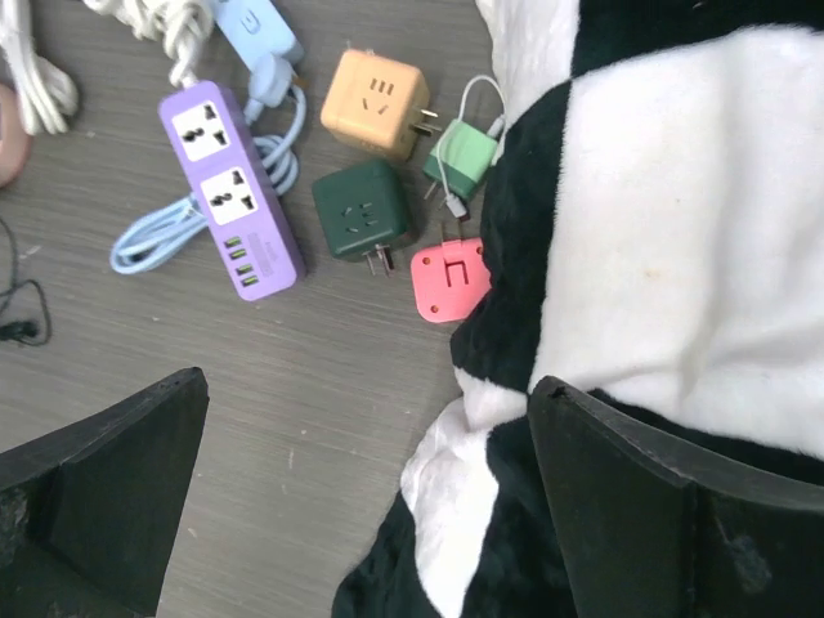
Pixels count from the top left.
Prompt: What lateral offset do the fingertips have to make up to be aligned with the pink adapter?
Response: From here, 2.3 inches right.

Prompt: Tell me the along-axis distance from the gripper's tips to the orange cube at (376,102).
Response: 10.7 inches more.

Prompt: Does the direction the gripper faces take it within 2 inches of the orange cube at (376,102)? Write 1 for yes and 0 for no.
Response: 0

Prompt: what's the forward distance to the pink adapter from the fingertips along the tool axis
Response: About 7.9 inches, forward only.

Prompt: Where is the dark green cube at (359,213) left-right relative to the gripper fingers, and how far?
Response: Estimate: 0.3 inches left.

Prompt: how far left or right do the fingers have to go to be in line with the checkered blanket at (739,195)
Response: Probably 5.3 inches right.

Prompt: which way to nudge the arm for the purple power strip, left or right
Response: It's left for the purple power strip.

